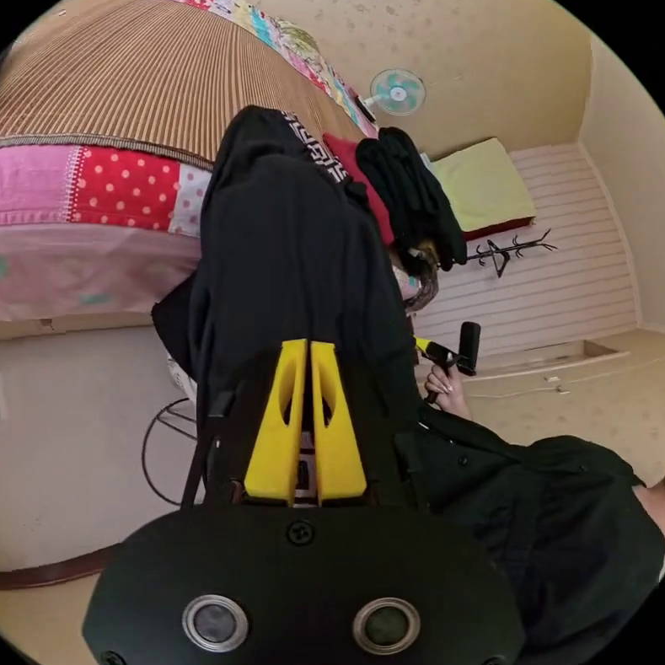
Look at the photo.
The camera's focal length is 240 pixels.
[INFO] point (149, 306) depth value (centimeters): 44.8
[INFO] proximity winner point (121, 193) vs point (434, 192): point (121, 193)
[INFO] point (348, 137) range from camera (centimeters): 86.3
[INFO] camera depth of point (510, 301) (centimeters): 241.9
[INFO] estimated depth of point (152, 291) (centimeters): 38.2
